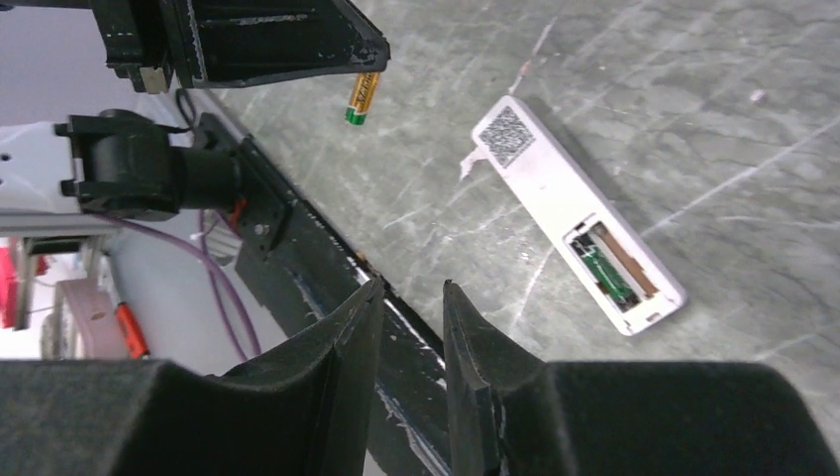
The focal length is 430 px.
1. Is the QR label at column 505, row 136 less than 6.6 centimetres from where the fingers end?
No
